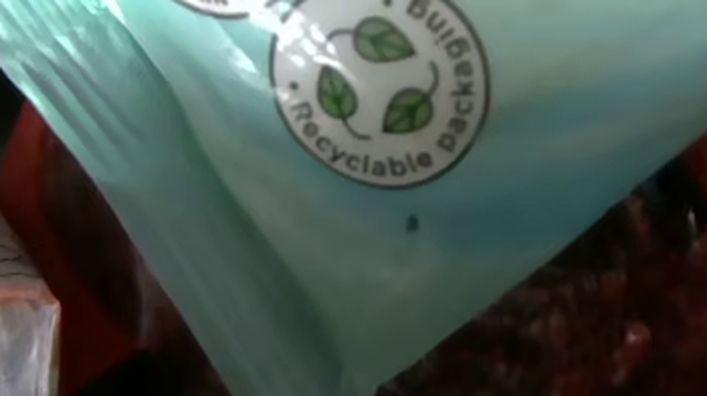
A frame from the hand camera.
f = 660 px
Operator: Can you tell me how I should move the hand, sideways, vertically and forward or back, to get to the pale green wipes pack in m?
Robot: 0.01 m right, then 0.06 m up, then 0.03 m back
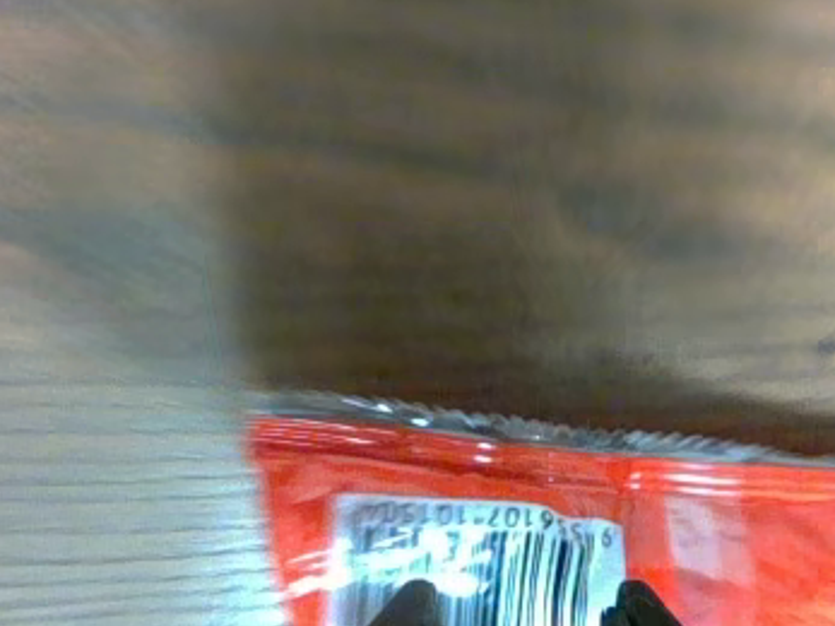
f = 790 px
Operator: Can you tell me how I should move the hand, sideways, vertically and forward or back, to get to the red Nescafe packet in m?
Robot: 0.00 m right, then 0.00 m up, then 0.02 m forward
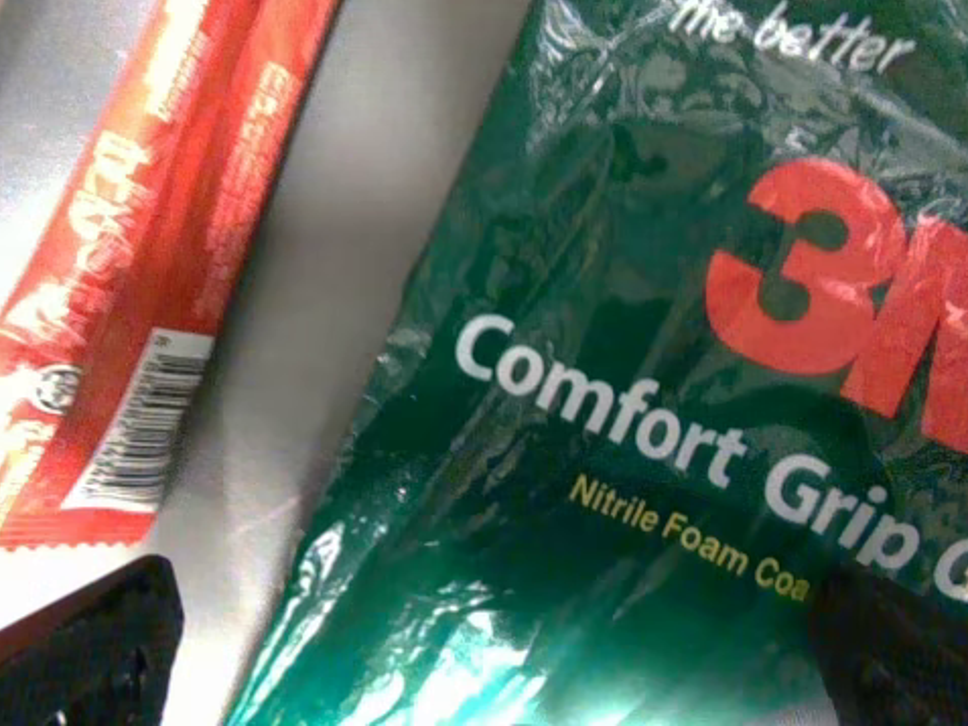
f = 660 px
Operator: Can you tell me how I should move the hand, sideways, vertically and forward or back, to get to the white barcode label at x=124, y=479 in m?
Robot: 0.06 m left, then 0.01 m up, then 0.01 m forward
